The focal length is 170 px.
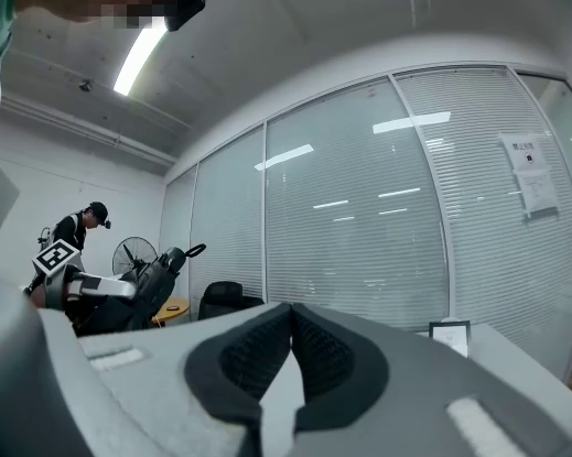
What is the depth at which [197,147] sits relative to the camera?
2084 mm

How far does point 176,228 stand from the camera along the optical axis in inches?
79.44

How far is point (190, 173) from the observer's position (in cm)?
205.5

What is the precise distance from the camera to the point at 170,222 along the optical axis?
7.158 feet

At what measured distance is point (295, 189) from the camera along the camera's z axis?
44.25 inches

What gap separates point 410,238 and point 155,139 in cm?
404.4

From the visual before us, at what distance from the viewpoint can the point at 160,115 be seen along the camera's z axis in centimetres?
215.5

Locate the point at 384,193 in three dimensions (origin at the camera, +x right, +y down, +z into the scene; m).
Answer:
(0.539, -0.192, 0.818)

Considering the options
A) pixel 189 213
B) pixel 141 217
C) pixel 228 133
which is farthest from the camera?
pixel 141 217

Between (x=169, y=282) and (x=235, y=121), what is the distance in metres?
1.994

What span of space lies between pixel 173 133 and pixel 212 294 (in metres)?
3.314

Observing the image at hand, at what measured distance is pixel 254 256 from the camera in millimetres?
1232

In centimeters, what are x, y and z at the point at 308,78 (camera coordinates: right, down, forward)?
(19.5, -141.7, 123.1)

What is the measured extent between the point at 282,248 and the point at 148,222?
2.557m

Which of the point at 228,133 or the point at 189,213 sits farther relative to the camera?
the point at 189,213

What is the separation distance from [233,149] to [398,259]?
5.666 feet

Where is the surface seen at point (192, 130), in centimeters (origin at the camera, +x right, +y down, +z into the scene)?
(-160.0, -164.0, 235.9)

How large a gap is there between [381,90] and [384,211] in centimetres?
91.4

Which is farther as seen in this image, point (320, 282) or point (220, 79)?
point (220, 79)

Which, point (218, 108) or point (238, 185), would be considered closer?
point (238, 185)

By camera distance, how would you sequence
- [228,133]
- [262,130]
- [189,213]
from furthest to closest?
[189,213]
[228,133]
[262,130]

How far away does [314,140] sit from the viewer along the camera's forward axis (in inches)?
43.28

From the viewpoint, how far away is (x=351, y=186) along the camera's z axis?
92.2 cm
